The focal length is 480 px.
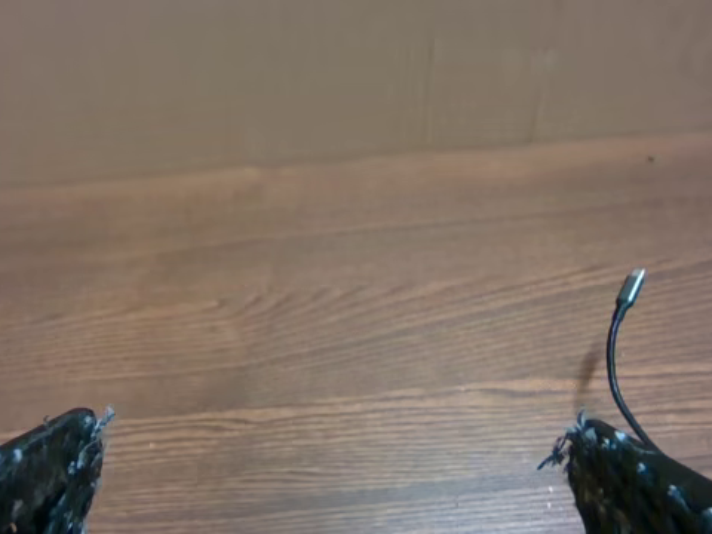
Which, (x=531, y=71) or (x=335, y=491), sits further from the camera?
(x=531, y=71)

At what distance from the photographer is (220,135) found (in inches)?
24.16

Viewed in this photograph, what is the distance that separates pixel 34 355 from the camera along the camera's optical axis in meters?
0.403

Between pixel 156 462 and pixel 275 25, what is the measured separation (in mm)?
462

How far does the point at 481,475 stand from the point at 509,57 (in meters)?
0.492

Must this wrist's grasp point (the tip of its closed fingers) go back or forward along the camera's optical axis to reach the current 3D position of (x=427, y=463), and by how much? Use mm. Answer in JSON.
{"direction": "forward", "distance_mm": 229}

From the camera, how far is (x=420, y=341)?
40.5 centimetres

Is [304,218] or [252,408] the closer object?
[252,408]

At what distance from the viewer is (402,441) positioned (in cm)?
33.7

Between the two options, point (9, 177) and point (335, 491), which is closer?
point (335, 491)

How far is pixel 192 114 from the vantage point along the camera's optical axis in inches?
23.31

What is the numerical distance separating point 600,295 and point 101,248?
1.655 feet

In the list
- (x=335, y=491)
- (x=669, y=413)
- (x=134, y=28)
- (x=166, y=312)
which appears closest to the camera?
(x=335, y=491)

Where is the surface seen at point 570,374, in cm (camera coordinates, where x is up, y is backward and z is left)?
(-8.3, -37.5, -16.5)

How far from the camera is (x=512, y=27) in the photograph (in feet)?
1.878

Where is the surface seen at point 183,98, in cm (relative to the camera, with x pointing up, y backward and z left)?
(20.5, -57.9, 21.1)

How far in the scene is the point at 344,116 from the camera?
2.020 ft

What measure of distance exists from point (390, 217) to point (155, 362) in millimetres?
287

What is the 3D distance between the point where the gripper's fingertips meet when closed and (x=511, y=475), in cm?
26.5

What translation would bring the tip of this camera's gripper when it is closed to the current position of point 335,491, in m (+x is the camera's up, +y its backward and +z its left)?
(-0.112, -0.216, 0.009)

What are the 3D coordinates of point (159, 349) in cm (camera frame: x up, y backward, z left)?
(-7.0, -40.5, 16.8)

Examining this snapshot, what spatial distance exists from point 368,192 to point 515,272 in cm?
20.3

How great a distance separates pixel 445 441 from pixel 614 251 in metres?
0.280

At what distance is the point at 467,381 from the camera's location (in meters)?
0.372

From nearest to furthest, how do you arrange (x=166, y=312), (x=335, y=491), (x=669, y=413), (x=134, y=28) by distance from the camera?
1. (x=335, y=491)
2. (x=669, y=413)
3. (x=166, y=312)
4. (x=134, y=28)

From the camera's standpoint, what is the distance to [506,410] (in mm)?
354

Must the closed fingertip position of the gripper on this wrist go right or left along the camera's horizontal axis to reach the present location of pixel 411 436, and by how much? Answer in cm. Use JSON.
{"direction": "right", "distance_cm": 4.3}
